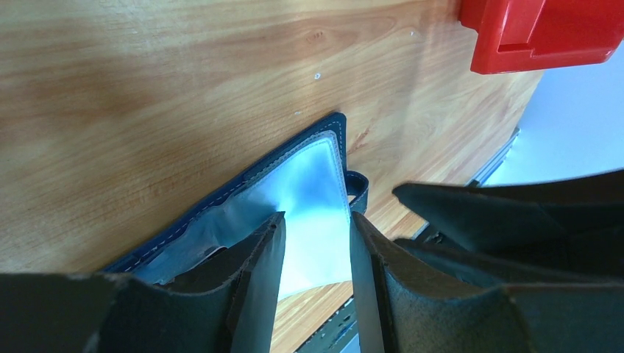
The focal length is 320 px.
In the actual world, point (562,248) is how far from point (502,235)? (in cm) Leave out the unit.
2.8
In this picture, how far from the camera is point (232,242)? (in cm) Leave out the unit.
13.2
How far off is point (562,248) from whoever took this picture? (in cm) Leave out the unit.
16.6
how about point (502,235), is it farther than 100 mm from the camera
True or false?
true
